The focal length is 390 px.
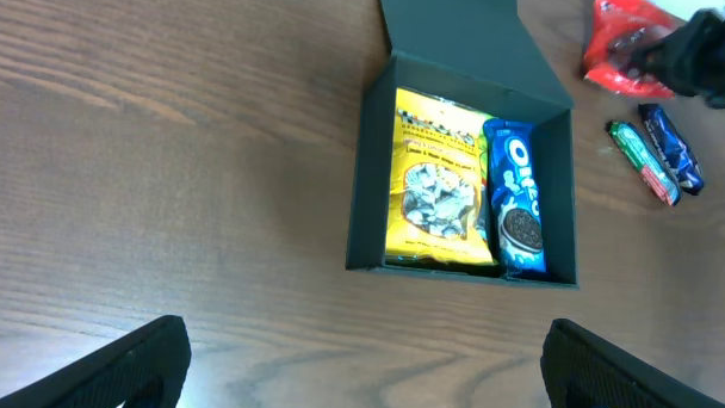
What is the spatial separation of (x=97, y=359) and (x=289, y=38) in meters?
0.370

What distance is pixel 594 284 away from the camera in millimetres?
458

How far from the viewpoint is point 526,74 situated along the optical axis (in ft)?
1.284

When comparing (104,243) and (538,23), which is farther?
(538,23)

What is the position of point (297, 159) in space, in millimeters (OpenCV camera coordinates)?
(-61, -42, 365)

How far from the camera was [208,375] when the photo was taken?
0.310m

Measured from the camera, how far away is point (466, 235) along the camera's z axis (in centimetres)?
36.6

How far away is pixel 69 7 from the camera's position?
32.2 cm

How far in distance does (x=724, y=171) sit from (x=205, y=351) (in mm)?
750

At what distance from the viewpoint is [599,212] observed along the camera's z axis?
1.578ft

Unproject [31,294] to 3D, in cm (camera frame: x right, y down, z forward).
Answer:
(-24.2, 6.6, 28.1)

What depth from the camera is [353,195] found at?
0.373 metres

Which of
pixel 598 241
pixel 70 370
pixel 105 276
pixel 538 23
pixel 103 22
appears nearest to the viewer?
pixel 70 370

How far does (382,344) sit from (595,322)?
0.880 ft

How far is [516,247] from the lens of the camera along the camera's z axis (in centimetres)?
36.7

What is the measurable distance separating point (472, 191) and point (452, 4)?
0.220 m

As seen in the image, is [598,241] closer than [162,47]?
No

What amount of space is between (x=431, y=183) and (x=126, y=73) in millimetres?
281

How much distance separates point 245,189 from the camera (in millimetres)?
344

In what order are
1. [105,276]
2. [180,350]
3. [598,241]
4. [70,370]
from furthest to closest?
1. [598,241]
2. [105,276]
3. [180,350]
4. [70,370]

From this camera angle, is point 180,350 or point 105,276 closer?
point 180,350

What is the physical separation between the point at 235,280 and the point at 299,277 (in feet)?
0.180

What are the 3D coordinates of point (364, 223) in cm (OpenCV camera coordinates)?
(0.1, 1.7, 33.6)
